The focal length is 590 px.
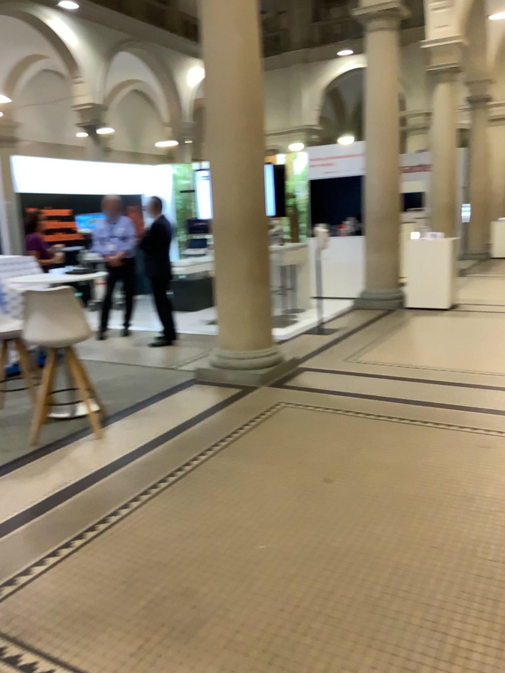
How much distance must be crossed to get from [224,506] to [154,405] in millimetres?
1817

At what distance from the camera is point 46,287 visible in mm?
4107

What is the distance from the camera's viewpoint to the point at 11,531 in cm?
288

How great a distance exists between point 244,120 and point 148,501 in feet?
10.7

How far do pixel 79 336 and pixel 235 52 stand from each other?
2.67 m

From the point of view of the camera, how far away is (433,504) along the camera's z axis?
297 centimetres

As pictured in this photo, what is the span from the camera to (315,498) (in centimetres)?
309

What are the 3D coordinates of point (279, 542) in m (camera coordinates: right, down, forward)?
(0.13, 0.94, 2.70)

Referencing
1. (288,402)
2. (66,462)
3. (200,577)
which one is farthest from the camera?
(288,402)

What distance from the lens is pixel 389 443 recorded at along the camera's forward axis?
3.74m

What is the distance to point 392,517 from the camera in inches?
113

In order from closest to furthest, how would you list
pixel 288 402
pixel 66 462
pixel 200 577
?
pixel 200 577 < pixel 66 462 < pixel 288 402

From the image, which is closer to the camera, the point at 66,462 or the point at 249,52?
the point at 66,462

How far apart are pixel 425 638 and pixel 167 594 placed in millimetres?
987

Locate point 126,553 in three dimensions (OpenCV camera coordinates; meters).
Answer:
(-0.57, 0.98, 2.66)

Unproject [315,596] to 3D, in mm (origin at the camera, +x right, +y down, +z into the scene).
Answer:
(246, 1017, 2308)

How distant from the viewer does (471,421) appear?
403cm

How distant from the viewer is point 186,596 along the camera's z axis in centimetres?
234

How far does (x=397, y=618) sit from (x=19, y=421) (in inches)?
131

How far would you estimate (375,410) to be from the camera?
170 inches

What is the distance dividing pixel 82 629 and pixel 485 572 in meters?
1.60

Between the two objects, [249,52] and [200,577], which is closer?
[200,577]

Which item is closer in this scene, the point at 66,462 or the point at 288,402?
the point at 66,462
